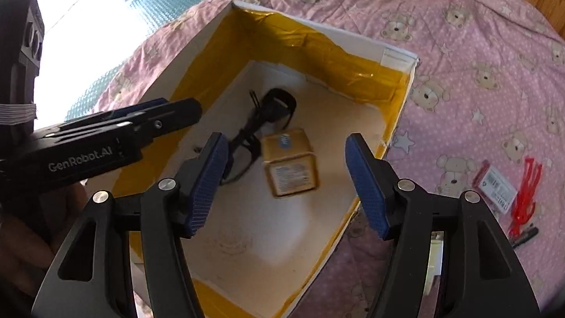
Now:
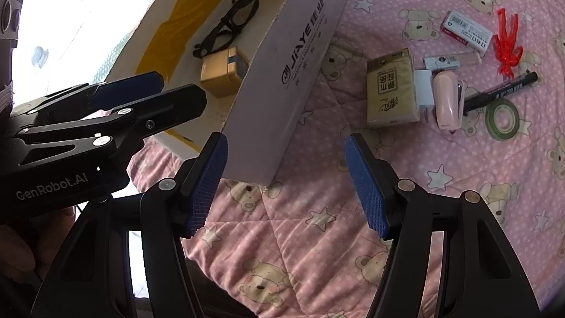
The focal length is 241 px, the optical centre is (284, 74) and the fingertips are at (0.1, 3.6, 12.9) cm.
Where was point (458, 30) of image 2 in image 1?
[489, 192]
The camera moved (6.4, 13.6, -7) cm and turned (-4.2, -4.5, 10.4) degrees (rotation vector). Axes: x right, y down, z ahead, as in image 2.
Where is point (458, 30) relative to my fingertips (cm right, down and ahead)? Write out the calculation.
Match in image 1: (489, 192)
Lens distortion: too large to triangulate
Depth by eye: about 24.1 cm
Right of the camera: about 21.9 cm
Down from the camera: about -5.5 cm
Offset = (right, down, depth) - fingertips = (21.9, -5.5, 24.1) - (0.1, 3.6, 12.9) = (21.8, -9.1, 11.2) cm
Would the fingertips close on that exact spot? no
